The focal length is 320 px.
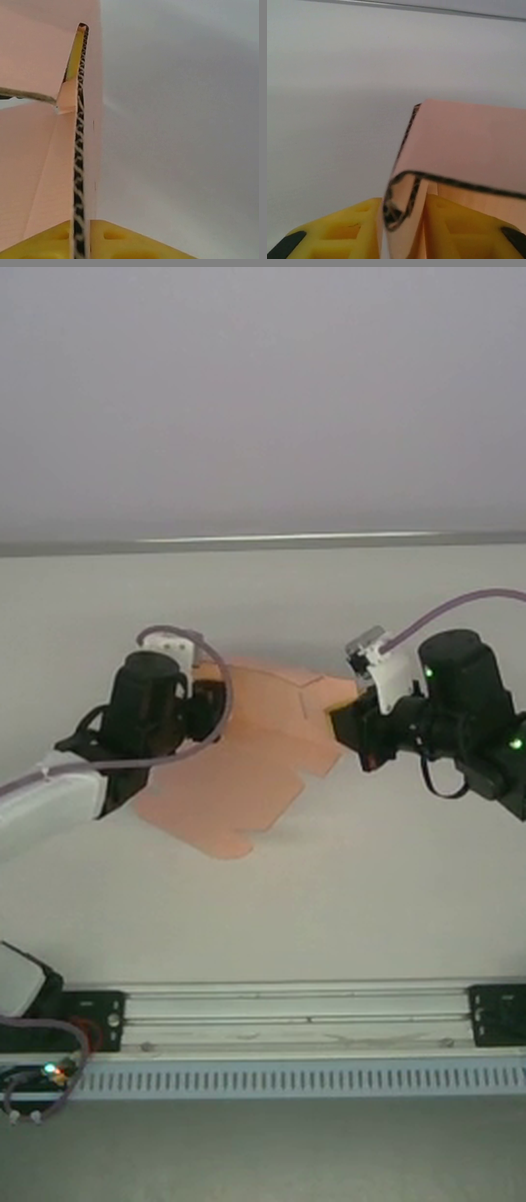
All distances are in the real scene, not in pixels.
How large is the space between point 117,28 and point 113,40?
2.2 centimetres

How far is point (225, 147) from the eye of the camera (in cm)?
32.6

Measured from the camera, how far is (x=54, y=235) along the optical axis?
8.0 cm

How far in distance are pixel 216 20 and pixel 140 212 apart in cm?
25.9

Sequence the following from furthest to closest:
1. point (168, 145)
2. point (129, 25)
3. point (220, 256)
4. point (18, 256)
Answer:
point (129, 25) → point (168, 145) → point (220, 256) → point (18, 256)

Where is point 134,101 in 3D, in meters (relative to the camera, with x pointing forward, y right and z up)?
(0.371, 0.005, 0.033)

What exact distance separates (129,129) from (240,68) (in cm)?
14.1

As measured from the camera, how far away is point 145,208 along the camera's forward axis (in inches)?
12.18

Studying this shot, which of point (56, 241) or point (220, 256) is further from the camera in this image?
point (220, 256)

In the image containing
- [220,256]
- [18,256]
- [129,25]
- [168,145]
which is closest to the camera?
[18,256]

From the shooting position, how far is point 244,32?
1.284ft

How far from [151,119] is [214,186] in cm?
9.6

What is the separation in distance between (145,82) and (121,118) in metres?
0.056

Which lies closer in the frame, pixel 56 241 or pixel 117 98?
pixel 56 241

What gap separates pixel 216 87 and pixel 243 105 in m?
0.035

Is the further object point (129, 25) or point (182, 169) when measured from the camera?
point (129, 25)

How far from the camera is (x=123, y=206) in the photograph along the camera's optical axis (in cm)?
31.3

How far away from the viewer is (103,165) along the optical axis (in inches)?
13.24

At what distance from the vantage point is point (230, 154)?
1.054 ft

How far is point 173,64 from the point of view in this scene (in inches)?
15.28

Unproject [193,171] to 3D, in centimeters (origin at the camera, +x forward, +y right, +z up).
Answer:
(31.9, 6.1, -4.1)

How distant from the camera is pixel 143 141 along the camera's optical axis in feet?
1.129

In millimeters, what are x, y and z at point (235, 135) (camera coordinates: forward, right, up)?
(330, 103, -6)
